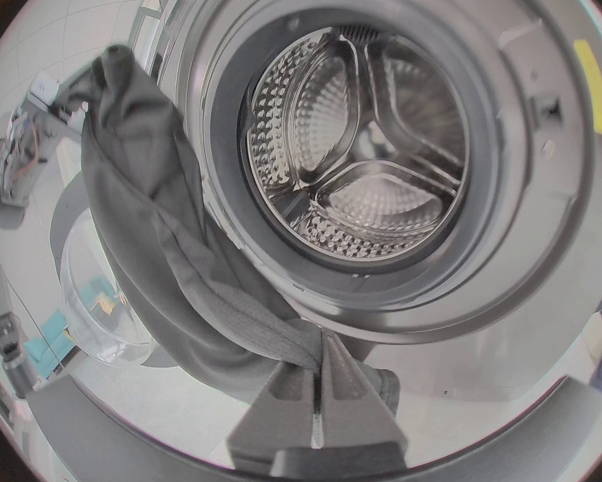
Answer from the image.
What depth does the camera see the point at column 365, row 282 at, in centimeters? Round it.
22 centimeters

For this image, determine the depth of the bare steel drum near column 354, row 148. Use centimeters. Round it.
36 centimeters

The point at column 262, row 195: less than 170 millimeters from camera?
no

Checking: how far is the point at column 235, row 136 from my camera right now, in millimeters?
235 millimeters

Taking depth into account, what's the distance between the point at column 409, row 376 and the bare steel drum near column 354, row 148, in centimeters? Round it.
46 centimeters

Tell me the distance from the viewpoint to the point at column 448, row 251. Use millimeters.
116 millimeters

